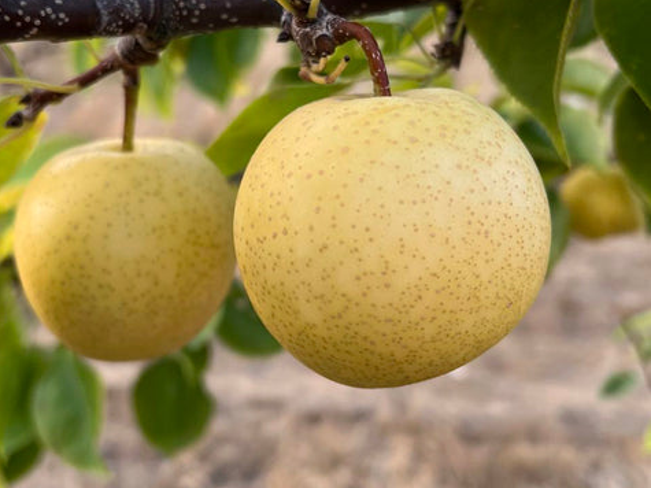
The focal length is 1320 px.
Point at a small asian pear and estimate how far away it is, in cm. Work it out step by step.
Position in the image: (391, 235)
Endpoints: (240, 265), (544, 204)
Span in pixels = √((544 − 240)² + (265 − 204)²) = 310 px
Actual span ≈ 7.2 cm
Distance = focal length × actual span ÷ span in pixels = 1320 × 7.2 ÷ 310 = 30.7 cm
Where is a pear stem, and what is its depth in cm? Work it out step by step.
Position in the image: (130, 107)
Endpoints: (128, 151), (132, 69)
Span in pixels = √((132 − 128)² + (151 − 69)²) = 82 px
Actual span ≈ 2.5 cm
Distance = focal length × actual span ÷ span in pixels = 1320 × 2.5 ÷ 82 = 40.2 cm
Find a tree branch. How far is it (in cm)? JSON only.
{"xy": [162, 6], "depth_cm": 36.6}
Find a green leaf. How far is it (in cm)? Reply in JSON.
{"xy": [532, 30], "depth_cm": 36.8}
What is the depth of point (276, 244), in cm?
31.2
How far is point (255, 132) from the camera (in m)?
0.403
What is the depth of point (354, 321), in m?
0.308
